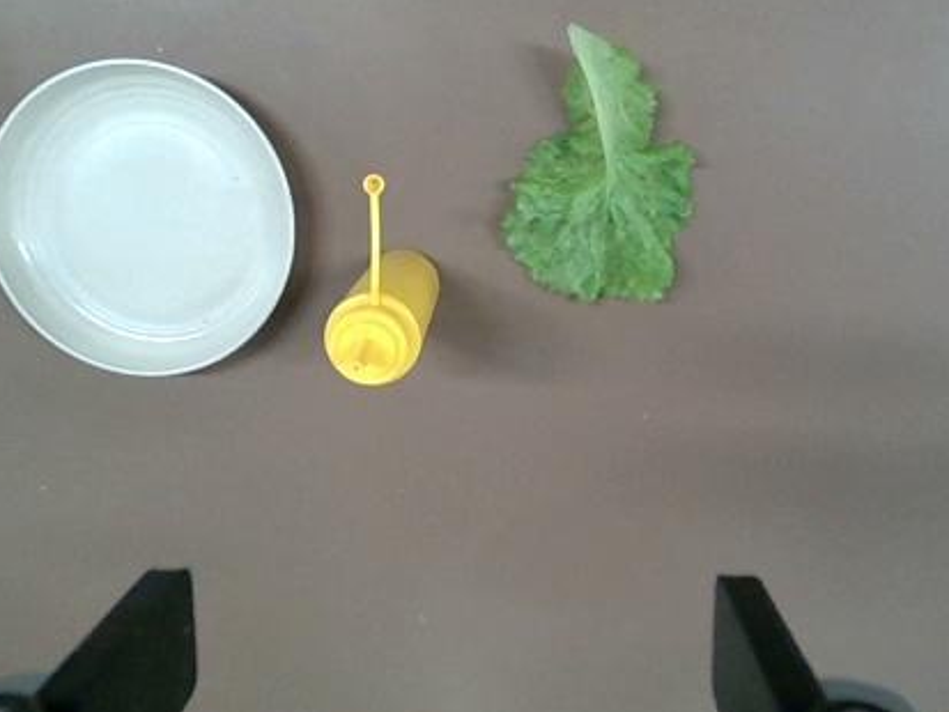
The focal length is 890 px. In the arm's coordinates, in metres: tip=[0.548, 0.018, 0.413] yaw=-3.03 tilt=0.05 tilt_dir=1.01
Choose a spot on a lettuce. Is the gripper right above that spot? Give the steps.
Lettuce: at (600, 189)
Where the gripper would land: (518, 263)
Gap right in the image ~ 0.052 m
Gap up in the image ~ 0.049 m
Image right, in the arm's axes = (cos(yaw), sin(yaw)) = (cos(-3.03), sin(-3.03)) = (-0.994, -0.111)
Image up, in the arm's axes = (-sin(yaw), cos(yaw)) = (0.111, -0.994)
Move = gap right * image right + gap up * image up = 0.052 * (-0.994, -0.111) + 0.049 * (0.111, -0.994) = (-0.046, -0.054) m
New position = tip + move = (0.548, 0.018) + (-0.046, -0.054) = (0.502, -0.036) m
Length of the move = sqrt((-0.046)**2 + (-0.054)**2) = 0.071 m
Lined up (within 0.02 m)? 0.071 >= 0.02, so no
